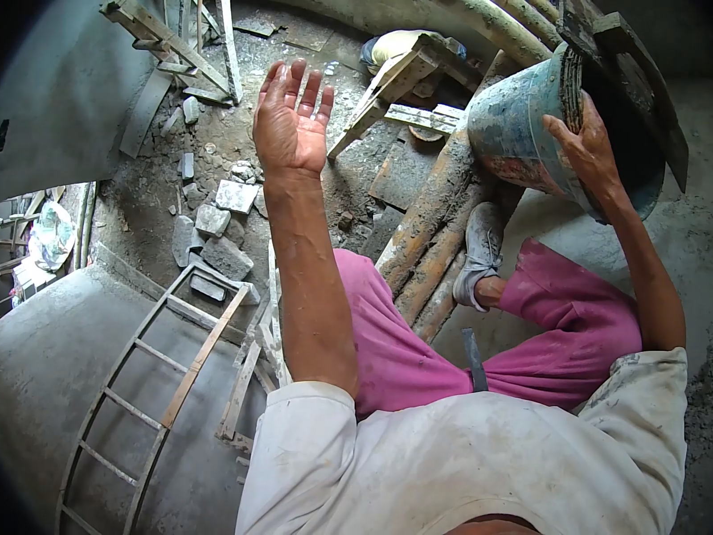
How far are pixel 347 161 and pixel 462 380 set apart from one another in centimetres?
185.5

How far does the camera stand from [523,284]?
1.426 ft

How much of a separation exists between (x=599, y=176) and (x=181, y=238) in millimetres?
2377

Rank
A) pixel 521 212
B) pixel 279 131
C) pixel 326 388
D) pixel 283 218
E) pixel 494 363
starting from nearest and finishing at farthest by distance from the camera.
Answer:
pixel 279 131 < pixel 283 218 < pixel 326 388 < pixel 494 363 < pixel 521 212

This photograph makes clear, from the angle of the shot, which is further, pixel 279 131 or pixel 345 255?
pixel 345 255

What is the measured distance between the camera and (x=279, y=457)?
0.21m

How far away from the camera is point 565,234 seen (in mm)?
776

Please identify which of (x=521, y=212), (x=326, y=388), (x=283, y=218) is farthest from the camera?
(x=521, y=212)

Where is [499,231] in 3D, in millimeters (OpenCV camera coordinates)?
(346, -90, 599)

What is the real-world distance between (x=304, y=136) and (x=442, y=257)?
1.602ft

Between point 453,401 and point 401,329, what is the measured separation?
124 mm

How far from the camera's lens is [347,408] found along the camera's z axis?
27.7cm

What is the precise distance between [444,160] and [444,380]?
1.584 ft

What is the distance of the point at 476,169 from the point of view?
0.59 meters

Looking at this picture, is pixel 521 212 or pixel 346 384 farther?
pixel 521 212

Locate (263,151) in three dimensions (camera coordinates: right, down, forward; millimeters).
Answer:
(-86, -105, 223)

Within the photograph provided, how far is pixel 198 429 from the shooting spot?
1.39m

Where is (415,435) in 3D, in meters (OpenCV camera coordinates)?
(0.063, 0.188, 0.260)

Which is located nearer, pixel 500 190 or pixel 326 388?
pixel 326 388

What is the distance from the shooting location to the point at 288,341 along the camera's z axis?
291 millimetres

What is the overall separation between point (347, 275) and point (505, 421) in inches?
9.95

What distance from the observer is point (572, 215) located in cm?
78.0

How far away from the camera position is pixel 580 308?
10.64 inches
